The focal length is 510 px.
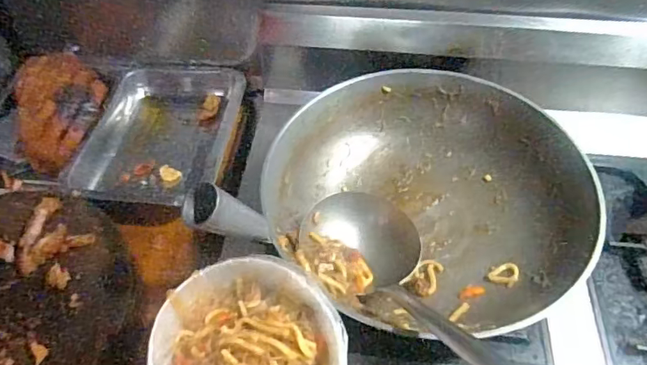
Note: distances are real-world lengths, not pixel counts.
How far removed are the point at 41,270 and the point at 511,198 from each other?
0.509 metres

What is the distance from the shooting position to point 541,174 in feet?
1.877

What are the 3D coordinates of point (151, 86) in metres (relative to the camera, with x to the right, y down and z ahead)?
(-0.262, -0.146, 0.781)

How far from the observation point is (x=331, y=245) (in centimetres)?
53.0

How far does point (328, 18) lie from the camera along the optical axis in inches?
42.23

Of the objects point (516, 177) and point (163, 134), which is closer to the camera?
point (516, 177)

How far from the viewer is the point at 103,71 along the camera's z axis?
76.0 centimetres

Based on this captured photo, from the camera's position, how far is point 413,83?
64.0 cm

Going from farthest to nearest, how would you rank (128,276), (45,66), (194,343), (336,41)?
1. (336,41)
2. (45,66)
3. (128,276)
4. (194,343)

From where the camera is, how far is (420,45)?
3.506 feet

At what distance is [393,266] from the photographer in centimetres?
50.8

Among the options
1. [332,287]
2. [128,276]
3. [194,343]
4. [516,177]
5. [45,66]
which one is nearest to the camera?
[194,343]

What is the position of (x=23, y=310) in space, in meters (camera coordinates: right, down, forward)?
(-0.296, 0.126, 0.503)

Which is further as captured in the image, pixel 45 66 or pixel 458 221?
pixel 45 66

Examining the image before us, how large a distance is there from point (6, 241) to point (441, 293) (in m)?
0.447

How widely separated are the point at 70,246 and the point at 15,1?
0.396 metres

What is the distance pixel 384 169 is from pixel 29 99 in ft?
1.588

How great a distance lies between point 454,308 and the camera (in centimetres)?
50.0

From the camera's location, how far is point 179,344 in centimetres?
42.7

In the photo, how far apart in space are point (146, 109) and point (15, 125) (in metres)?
0.173

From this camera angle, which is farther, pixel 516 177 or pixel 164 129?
pixel 164 129

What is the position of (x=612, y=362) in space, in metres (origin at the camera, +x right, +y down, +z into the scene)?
(0.284, 0.177, 0.504)

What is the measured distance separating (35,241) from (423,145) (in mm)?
448
